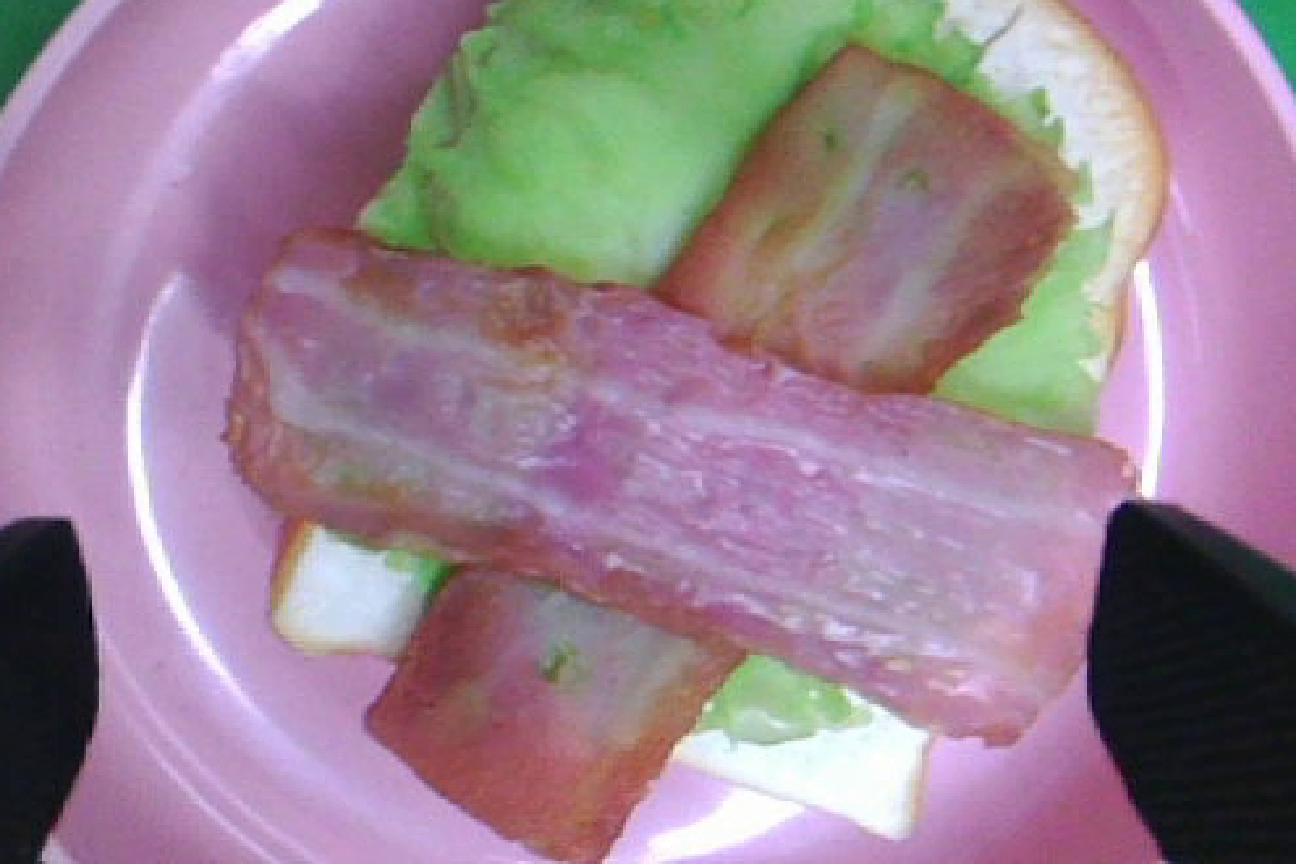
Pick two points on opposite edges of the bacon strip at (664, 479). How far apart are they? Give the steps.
Actual size ~ 4.1 cm
Edges: (623, 608), (711, 337)
Size in the image = sqrt((711 - 623)**2 + (608 - 337)**2) = 285 px
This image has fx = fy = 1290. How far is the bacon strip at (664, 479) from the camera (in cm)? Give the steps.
Depth = focal length * actual size / size in the image = 1290 * 4.1 / 285 = 18.6 cm
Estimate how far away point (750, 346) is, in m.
0.181
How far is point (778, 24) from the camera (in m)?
0.175
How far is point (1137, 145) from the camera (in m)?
0.189
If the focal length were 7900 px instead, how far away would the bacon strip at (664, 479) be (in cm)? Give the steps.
Depth = focal length * actual size / size in the image = 7900 * 4.1 / 285 = 113.6 cm
